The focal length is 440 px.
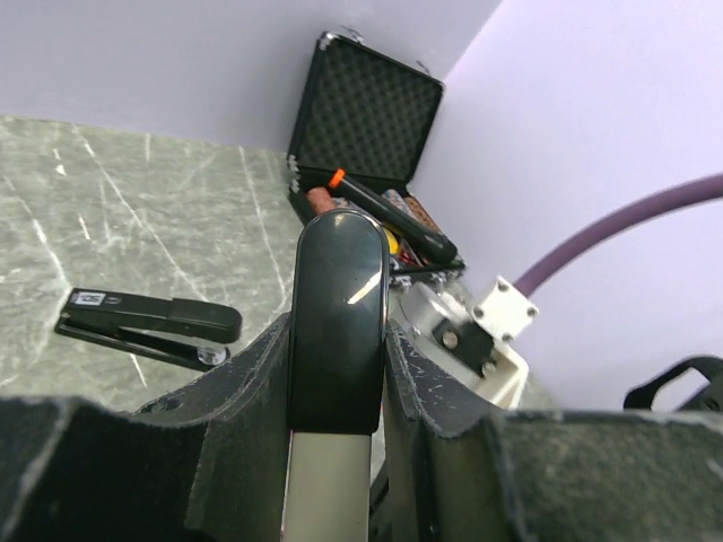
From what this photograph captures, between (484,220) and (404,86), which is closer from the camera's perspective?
(404,86)

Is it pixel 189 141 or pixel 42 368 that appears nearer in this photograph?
pixel 42 368

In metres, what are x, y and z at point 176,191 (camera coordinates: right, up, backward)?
(-0.238, 0.107, -0.571)

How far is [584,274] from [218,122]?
2.064ft

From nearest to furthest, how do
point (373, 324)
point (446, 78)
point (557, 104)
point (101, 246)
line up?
point (373, 324), point (101, 246), point (557, 104), point (446, 78)

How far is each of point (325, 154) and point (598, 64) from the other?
0.446 metres

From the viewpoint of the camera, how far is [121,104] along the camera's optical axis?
567 millimetres

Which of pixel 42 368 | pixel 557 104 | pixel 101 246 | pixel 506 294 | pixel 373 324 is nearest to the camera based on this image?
pixel 373 324

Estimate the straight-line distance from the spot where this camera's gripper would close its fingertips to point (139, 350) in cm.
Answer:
32.0

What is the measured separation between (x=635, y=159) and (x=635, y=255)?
0.473 feet

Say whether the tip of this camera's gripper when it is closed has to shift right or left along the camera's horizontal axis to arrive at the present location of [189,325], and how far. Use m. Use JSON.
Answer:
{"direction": "left", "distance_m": 0.143}

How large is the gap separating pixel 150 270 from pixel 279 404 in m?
0.444

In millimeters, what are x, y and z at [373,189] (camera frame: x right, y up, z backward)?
(24, 155, -809)

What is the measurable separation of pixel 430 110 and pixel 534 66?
7.47 inches

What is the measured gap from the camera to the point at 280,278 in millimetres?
571

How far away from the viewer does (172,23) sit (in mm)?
527

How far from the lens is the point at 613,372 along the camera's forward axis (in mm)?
706

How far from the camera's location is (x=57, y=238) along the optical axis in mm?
432

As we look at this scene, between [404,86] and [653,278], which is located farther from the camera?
[404,86]

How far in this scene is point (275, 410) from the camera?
7.4 centimetres

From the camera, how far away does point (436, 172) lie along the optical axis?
894mm

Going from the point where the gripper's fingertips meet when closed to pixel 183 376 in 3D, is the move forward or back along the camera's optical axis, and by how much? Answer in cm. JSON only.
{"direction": "forward", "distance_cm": 26.1}

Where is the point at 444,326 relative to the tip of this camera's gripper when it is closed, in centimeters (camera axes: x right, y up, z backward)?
(3.9, -0.3, -2.4)

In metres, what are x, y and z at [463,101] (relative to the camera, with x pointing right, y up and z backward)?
(0.197, 0.329, -0.837)

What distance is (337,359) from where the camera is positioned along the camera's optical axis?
10.5cm

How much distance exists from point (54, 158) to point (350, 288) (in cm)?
51.7

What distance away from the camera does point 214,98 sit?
63.3cm
